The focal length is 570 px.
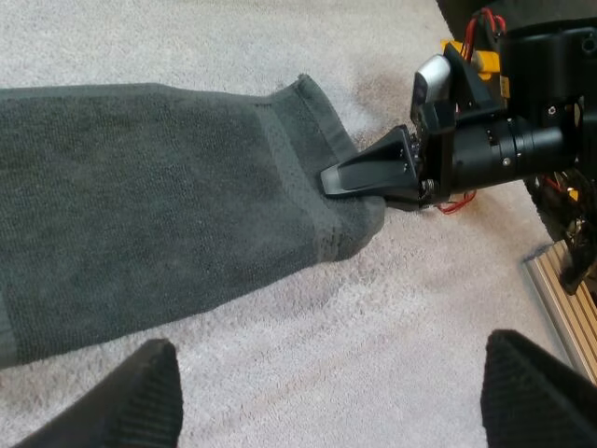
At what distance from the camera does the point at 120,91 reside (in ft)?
1.167

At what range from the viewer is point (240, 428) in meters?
0.331

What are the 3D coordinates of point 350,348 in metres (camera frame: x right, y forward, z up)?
(0.028, 0.401, -0.081)

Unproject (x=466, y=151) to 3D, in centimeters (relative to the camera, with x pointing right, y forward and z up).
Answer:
(10.6, 38.7, 5.6)

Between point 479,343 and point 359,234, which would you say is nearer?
point 359,234

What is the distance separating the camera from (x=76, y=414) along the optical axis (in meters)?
0.073

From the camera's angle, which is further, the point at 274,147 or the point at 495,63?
the point at 495,63

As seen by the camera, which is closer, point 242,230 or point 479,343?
point 242,230

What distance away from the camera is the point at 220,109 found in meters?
0.409

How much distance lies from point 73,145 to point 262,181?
0.125m

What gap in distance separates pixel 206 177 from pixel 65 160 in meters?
0.084

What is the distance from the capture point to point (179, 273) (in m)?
0.331

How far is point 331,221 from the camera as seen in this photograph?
39.9cm

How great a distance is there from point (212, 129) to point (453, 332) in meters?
0.257

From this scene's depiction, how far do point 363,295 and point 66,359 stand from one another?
0.706 feet

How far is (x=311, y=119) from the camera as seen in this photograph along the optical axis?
0.461 metres

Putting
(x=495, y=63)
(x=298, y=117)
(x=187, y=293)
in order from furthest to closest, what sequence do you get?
1. (x=495, y=63)
2. (x=298, y=117)
3. (x=187, y=293)

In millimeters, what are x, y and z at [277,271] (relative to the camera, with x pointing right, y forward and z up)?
(-22, 370, -24)

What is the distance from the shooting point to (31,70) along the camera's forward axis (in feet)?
1.120

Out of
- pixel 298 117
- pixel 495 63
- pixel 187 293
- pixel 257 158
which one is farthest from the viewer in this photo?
pixel 495 63

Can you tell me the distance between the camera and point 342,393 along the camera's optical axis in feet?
1.260

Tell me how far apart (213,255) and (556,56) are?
251 mm

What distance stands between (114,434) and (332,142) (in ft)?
1.311
